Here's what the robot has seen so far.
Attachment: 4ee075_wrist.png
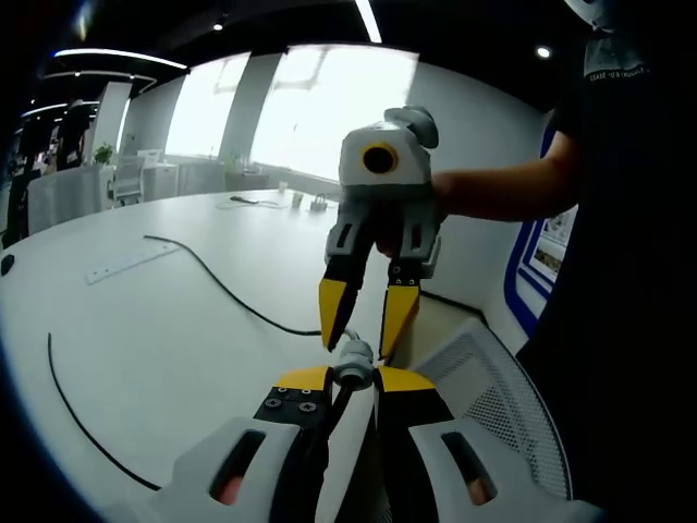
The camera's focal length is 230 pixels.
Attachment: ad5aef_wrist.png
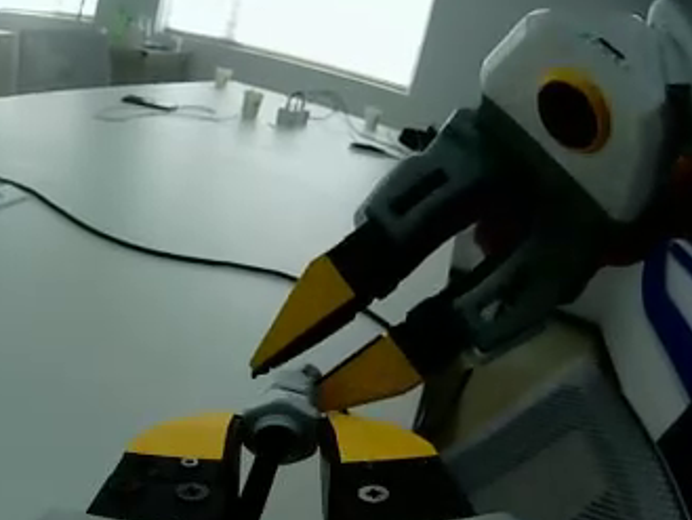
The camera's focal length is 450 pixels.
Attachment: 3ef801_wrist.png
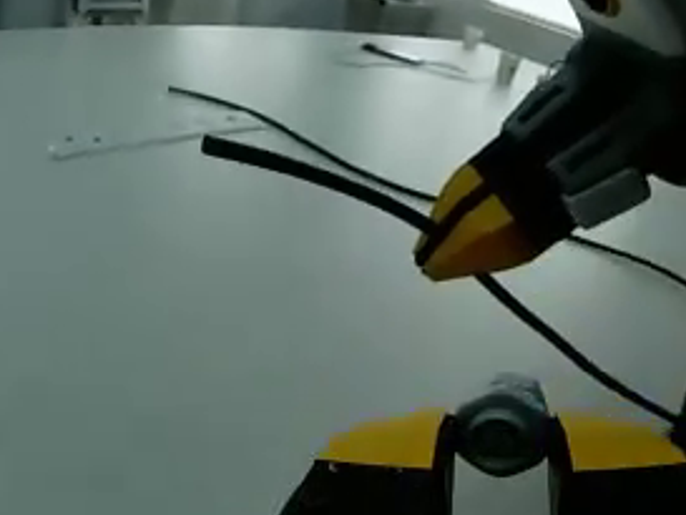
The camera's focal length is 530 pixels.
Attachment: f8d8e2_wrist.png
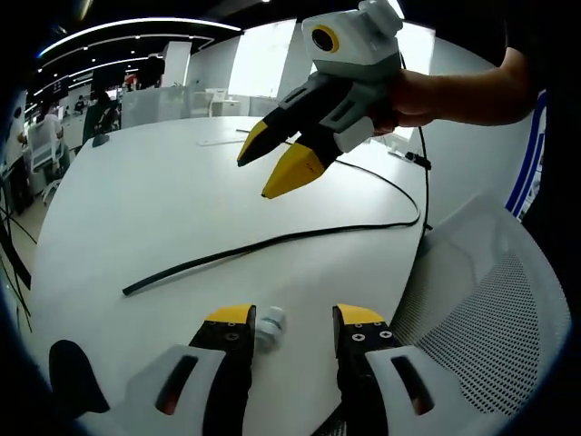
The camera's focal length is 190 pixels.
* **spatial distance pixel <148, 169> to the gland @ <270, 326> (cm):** 40
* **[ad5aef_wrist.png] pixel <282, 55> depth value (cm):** 252
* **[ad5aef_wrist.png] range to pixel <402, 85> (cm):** 241
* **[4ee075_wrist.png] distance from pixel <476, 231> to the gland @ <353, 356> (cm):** 253
